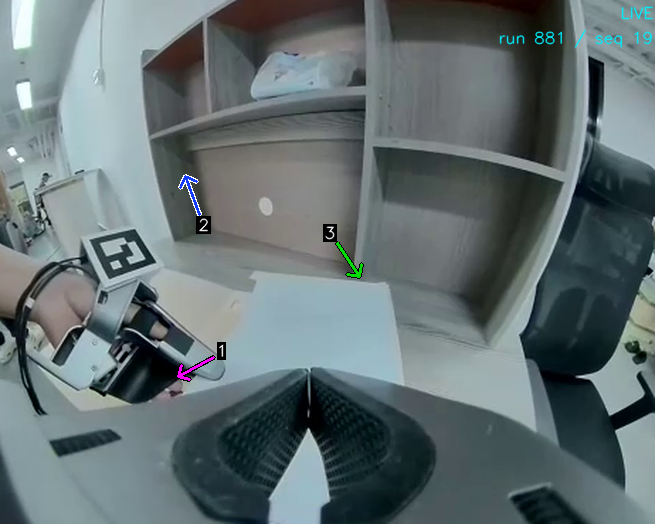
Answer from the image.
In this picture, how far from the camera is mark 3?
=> 0.360 meters
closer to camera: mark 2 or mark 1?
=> Mark 1
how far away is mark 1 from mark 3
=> 0.293 meters
